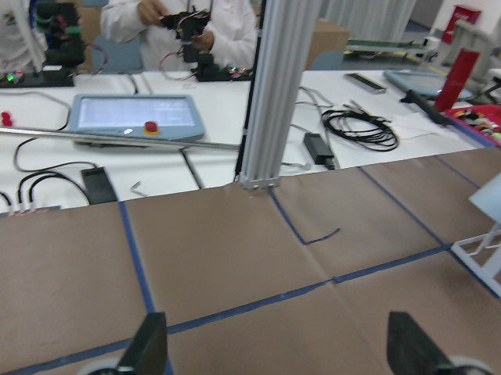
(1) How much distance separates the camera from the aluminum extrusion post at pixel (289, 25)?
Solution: Approx. 0.467 metres
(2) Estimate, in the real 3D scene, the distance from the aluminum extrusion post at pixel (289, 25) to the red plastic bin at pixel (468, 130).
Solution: Approx. 0.936 metres
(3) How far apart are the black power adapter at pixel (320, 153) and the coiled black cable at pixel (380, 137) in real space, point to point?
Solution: Approx. 0.269 metres
